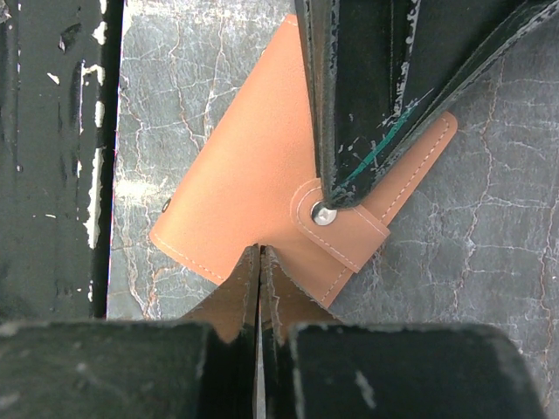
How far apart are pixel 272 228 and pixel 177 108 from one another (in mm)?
67

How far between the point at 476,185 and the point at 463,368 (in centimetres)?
14.9

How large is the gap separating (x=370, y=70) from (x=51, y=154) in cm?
14.3

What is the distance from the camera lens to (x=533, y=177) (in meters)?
0.161

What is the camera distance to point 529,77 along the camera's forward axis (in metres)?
0.155

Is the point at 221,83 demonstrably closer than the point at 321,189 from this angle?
No

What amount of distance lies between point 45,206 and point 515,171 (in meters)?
0.208

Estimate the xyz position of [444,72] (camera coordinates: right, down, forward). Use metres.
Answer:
(0.048, -0.041, 0.113)

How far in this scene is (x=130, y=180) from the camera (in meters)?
0.168

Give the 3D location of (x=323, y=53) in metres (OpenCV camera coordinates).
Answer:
(0.011, -0.041, 0.100)

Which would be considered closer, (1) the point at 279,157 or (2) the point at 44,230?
(1) the point at 279,157

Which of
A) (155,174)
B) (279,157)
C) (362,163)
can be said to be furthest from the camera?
(155,174)

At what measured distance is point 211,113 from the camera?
162 mm

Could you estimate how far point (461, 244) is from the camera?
0.167 meters

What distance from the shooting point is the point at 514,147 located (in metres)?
0.159

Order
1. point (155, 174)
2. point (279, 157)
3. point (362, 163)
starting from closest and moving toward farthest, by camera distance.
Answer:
1. point (362, 163)
2. point (279, 157)
3. point (155, 174)

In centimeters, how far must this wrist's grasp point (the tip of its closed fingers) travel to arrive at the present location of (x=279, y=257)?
0.7

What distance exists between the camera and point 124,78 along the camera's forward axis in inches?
6.33

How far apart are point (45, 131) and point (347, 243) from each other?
0.142 m

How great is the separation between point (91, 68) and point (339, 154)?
0.117 meters

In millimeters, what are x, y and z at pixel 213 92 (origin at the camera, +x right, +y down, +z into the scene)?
(-28, -50, 160)

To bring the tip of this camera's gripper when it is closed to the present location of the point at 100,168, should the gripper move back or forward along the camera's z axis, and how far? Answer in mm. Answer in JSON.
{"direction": "forward", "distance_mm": 18}

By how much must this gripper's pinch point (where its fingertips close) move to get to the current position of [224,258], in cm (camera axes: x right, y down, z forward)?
(-1.4, 0.2, 0.0)

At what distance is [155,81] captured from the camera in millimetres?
161

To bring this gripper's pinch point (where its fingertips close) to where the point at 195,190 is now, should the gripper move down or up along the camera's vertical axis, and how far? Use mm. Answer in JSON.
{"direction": "up", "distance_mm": 25}

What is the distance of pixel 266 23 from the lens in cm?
15.5

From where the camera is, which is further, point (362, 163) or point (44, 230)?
point (44, 230)
